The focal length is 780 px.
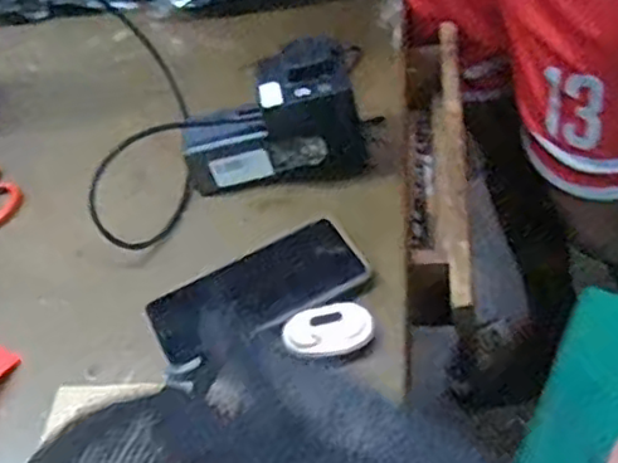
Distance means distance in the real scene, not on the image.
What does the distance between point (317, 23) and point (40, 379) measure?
1.620ft

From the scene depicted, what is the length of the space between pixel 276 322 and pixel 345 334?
0.195 feet

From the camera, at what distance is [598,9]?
688mm

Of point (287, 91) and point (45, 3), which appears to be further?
point (45, 3)

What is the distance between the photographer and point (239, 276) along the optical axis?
0.620 m

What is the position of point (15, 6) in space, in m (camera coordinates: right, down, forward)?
(-0.352, -0.269, 0.933)

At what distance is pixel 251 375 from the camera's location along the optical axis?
0.553 metres

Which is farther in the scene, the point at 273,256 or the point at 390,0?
the point at 390,0

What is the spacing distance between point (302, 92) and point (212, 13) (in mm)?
320

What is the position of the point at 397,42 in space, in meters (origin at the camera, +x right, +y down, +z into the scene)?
(0.092, -0.197, 0.810)

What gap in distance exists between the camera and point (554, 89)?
746 millimetres

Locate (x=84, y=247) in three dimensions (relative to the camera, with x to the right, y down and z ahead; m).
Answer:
(-0.194, 0.014, 0.675)

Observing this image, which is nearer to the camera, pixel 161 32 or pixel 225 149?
pixel 225 149

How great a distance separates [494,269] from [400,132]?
26.87 inches

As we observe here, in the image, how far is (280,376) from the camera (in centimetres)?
55.0

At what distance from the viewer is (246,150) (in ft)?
2.207

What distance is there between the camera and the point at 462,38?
2.682 ft

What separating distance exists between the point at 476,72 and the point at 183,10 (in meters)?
0.337

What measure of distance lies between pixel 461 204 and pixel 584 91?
0.176 metres

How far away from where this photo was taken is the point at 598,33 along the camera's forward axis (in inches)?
27.48

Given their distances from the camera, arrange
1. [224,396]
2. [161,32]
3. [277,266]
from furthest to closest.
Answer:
[161,32], [277,266], [224,396]

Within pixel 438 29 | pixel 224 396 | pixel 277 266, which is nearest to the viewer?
pixel 224 396

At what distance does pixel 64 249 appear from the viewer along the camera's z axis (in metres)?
0.677
